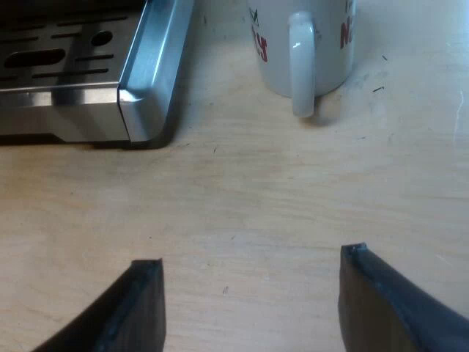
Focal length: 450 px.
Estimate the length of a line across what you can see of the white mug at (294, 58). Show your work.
Physical size ≈ 7.5 cm
Opposite edges: (258, 58), (352, 58)
Size in pixels = 352 - 258 = 94 px
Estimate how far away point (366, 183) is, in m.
0.31
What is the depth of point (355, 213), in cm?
30.2
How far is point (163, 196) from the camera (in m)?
0.34
